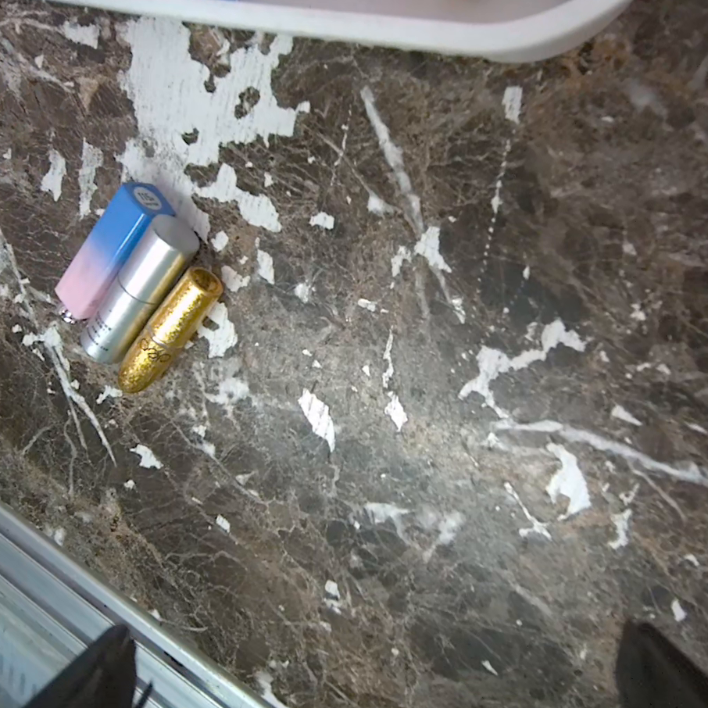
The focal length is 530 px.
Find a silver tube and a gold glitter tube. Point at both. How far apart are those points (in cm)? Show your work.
Silver tube: pixel (143, 291), depth ≈ 23.7 cm
Gold glitter tube: pixel (171, 331), depth ≈ 24.1 cm
Offset in the image plane ≈ 2.0 cm
Depth offset = 24.1 − 23.7 = 0.4 cm
Total distance = √(offset in the image plane² + depth offset²) = √(2.0² + 0.4²) = 2.0 cm
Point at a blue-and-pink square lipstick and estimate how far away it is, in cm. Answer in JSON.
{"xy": [115, 250], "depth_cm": 24.1}
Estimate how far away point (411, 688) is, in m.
0.242
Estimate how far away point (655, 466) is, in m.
0.188
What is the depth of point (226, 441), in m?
0.260
